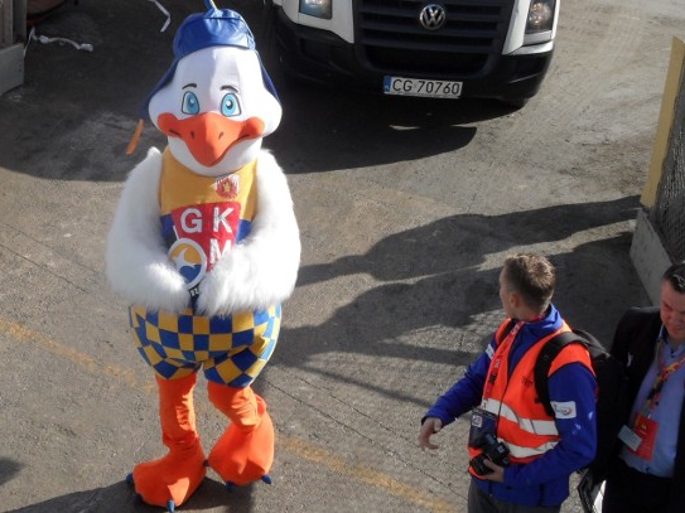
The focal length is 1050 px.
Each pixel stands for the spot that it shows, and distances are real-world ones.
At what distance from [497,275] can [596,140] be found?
7.63 ft

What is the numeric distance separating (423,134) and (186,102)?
4.16m

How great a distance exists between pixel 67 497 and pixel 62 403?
2.17ft

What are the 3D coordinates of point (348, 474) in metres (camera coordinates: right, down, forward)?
(0.03, 1.05, 5.03)

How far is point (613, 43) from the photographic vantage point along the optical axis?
400 inches

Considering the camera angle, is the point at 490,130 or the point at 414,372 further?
the point at 490,130

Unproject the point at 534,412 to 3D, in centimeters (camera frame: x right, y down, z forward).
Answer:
(64, 53, 352)

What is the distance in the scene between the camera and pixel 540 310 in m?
3.52

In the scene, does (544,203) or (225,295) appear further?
(544,203)

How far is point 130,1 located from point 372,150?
339cm

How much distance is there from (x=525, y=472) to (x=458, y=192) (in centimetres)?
407

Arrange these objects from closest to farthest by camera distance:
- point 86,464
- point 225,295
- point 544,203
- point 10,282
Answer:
point 225,295
point 86,464
point 10,282
point 544,203

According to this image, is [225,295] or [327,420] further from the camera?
[327,420]

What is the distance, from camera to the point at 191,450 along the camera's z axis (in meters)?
4.74

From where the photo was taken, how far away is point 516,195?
7.43 m

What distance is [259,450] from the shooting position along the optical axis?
4.80 meters

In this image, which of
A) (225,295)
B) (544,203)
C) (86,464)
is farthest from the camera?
(544,203)

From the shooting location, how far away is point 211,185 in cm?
428

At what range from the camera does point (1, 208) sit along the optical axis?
6.80 meters

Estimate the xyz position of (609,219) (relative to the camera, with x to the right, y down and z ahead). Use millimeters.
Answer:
(1851, -253, 7252)

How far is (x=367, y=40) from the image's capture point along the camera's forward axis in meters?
7.68

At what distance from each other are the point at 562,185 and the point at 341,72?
1.83 m

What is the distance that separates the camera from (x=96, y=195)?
705 centimetres
